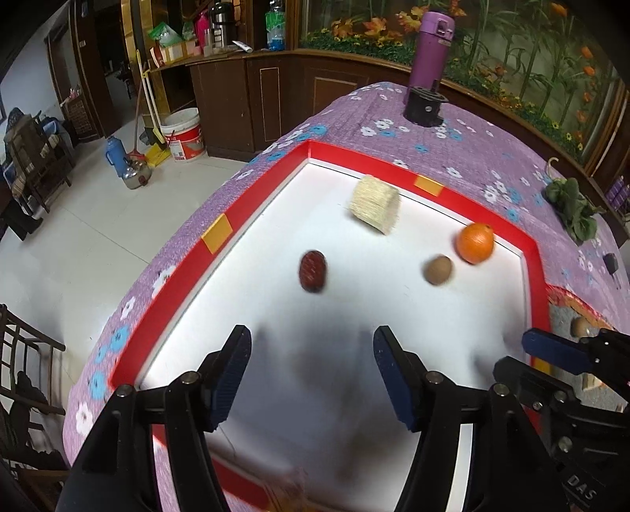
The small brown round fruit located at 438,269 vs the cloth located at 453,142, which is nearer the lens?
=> the small brown round fruit
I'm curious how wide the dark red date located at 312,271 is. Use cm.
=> approx. 1.8 centimetres
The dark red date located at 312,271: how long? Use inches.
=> approx. 1.0 inches
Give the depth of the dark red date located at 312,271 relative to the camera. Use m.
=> approx. 0.145 metres
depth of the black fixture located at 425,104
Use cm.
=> approx. 29.6 centimetres
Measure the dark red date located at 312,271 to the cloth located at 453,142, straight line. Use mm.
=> approx. 348 millimetres
